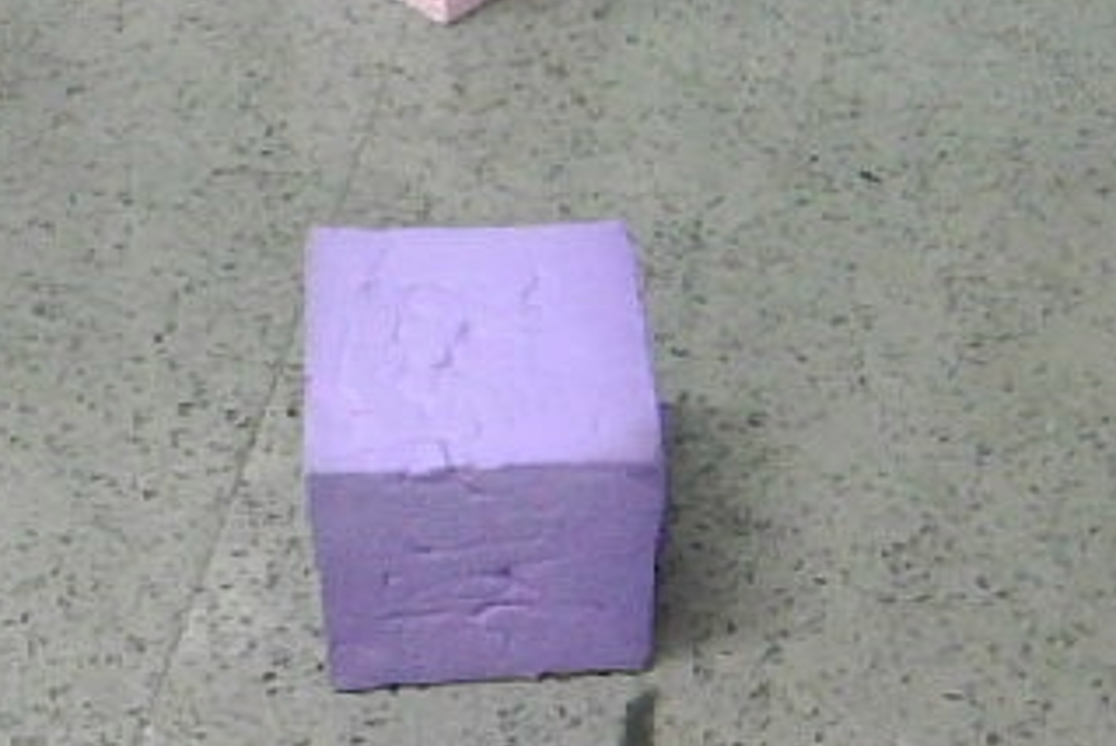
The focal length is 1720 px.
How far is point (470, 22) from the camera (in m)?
0.458
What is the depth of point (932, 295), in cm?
38.7
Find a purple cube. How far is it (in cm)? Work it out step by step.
Location: (481, 387)
Edges: (478, 228), (489, 677)
Span in pixels = √((489 - 478)² + (677 - 228)²) = 449 px
Real span ≈ 8.0 cm
Distance from the camera = focal length · real span / span in pixels = 1720 · 8.0 / 449 = 30.6 cm
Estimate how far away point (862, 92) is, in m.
0.439
